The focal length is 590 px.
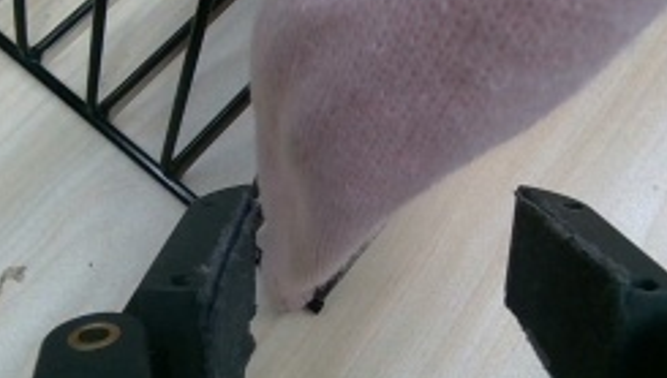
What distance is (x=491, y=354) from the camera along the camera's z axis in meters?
0.19

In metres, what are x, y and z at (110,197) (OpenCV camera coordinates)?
(-0.073, 0.003, 0.193)

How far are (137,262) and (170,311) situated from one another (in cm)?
12.3

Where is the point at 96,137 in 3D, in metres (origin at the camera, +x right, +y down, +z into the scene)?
(-0.080, -0.017, 0.199)

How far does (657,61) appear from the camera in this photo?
8.76 inches

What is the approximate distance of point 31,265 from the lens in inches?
7.29

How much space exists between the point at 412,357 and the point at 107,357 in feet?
0.45

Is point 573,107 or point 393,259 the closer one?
point 393,259

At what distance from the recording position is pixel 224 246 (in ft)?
0.28

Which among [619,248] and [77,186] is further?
[77,186]

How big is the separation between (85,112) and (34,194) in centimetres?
3.2

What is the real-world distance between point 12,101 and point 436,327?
0.529 feet

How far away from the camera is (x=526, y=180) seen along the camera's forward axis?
0.675ft

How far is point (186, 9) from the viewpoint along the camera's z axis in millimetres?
217

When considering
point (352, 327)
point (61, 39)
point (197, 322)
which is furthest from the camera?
point (61, 39)

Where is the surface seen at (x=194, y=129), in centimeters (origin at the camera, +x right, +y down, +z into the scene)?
(-4.7, -2.0, 20.2)

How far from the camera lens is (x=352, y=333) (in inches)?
7.36

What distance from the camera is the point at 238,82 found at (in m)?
0.21

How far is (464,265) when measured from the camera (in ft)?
0.64

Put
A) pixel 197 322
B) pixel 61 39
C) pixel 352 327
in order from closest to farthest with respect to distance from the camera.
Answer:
pixel 197 322, pixel 352 327, pixel 61 39

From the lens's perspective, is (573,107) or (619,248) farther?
(573,107)

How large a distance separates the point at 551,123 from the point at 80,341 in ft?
0.61

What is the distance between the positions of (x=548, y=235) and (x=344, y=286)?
10.7cm
